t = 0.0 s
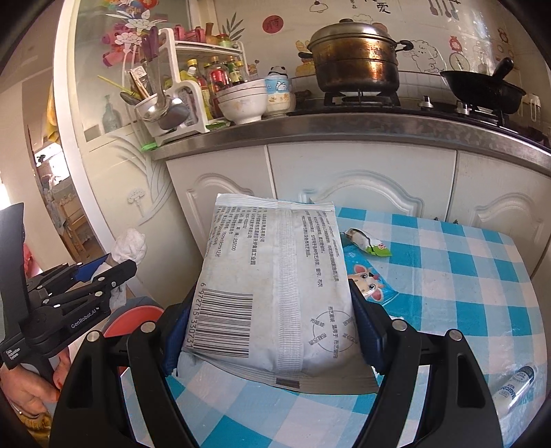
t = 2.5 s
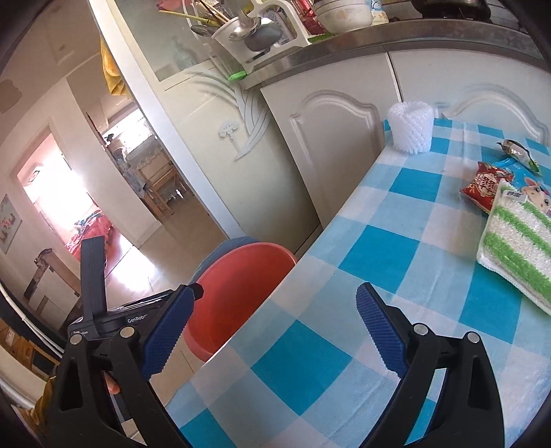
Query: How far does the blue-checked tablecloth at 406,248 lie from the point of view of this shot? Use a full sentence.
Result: The camera sees the blue-checked tablecloth at 406,248 at a depth of 16 centimeters.
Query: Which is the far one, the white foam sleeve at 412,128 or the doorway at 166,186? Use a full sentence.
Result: Between the doorway at 166,186 and the white foam sleeve at 412,128, the one that lies farther from the camera is the doorway.
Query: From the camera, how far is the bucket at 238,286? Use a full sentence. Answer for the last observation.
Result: Along the camera's viewing axis, the bucket at 238,286 is 43 centimeters out.
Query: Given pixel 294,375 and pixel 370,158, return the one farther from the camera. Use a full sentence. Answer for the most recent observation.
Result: Between pixel 294,375 and pixel 370,158, the object deeper in the scene is pixel 370,158.
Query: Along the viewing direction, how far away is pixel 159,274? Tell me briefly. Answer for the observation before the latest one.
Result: Pixel 159,274 has a depth from the camera of 75 centimeters.
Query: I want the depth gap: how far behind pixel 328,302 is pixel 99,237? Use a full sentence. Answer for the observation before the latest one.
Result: The camera's distance to pixel 99,237 is greater than its distance to pixel 328,302 by 39 centimeters.
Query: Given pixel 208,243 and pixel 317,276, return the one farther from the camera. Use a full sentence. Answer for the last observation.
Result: Of pixel 208,243 and pixel 317,276, the one with the larger depth is pixel 208,243.
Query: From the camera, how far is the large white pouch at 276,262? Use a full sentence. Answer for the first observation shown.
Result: The large white pouch at 276,262 sits 11 centimeters from the camera.
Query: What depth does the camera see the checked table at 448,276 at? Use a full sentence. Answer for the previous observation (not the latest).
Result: The camera sees the checked table at 448,276 at a depth of 24 centimeters.
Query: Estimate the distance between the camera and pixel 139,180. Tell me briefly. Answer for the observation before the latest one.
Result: Pixel 139,180 is at a depth of 64 centimeters.
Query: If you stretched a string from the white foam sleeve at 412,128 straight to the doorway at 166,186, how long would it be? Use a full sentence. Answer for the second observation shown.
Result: The distance of the white foam sleeve at 412,128 from the doorway at 166,186 is about 268 centimeters.
